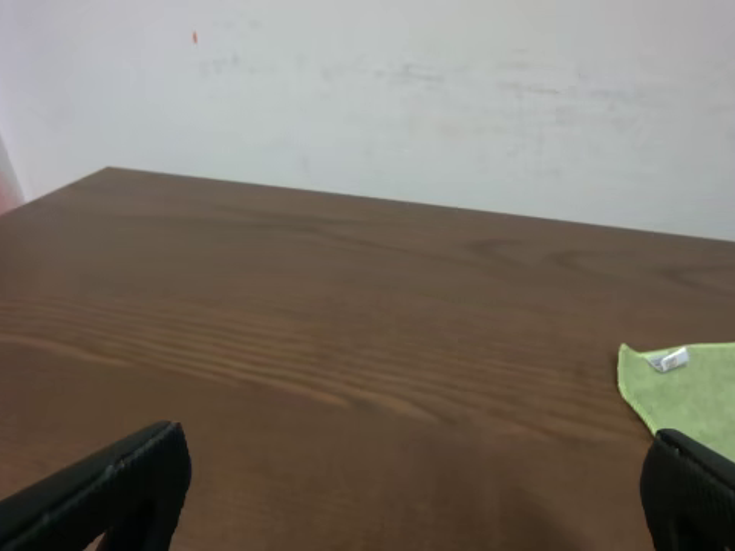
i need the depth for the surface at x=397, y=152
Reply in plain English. I'd say 66.4 cm.
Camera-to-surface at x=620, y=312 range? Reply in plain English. Maybe 42.2 cm.
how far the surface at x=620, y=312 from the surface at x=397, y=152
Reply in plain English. The distance is about 36.2 cm.
